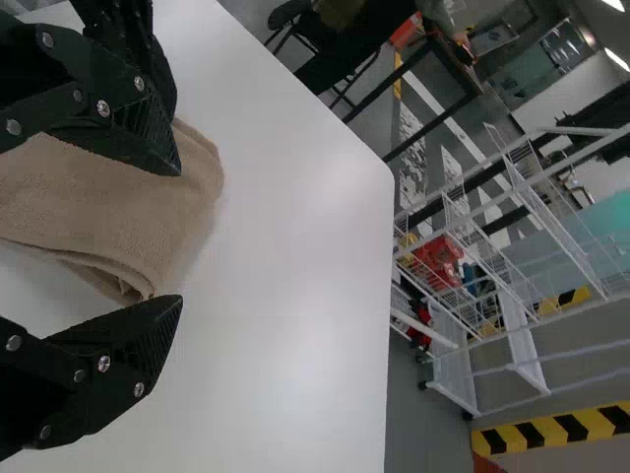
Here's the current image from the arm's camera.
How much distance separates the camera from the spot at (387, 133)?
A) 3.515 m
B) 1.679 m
A)
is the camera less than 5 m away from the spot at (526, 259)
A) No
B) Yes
B)
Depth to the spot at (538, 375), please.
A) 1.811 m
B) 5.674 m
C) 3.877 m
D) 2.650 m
A)
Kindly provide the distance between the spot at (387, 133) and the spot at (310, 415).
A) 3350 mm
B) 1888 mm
A)
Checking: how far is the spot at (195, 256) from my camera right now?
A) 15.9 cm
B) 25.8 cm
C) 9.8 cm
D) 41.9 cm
D)
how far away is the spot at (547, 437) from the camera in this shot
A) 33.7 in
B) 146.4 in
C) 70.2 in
C)
